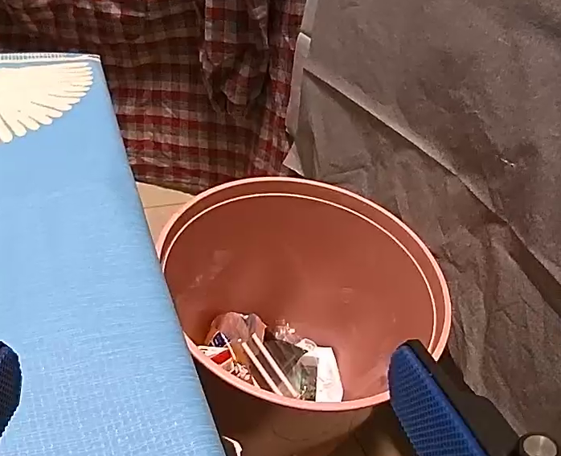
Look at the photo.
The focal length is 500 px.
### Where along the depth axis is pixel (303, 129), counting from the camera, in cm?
61.0cm.

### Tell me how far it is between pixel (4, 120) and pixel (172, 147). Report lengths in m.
0.430m.

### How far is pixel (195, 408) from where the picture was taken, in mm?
235mm.

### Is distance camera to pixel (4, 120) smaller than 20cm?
No.

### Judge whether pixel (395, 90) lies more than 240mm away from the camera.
Yes.

